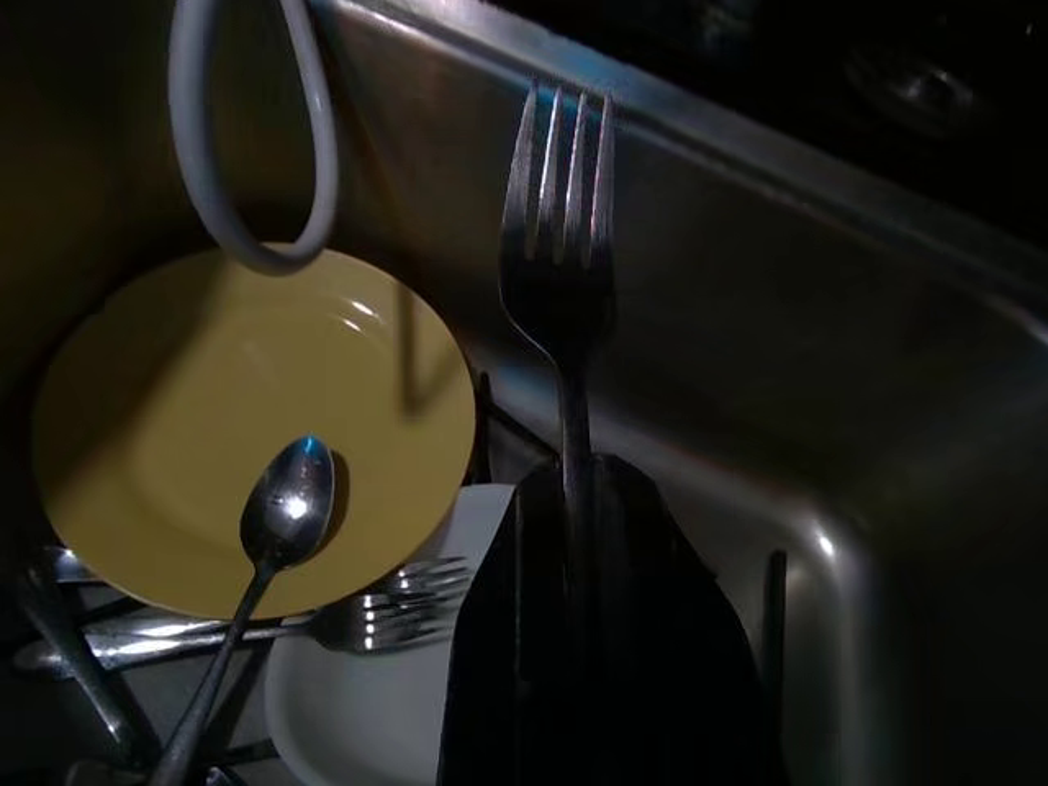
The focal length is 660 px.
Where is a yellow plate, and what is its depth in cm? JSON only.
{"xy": [213, 361], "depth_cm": 35.6}
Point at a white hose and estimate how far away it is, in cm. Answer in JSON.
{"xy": [220, 225], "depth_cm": 22.5}
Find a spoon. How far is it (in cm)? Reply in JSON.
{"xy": [285, 516], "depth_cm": 31.6}
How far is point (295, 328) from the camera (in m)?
0.372
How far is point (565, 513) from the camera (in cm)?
8.8
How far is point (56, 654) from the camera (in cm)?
28.8
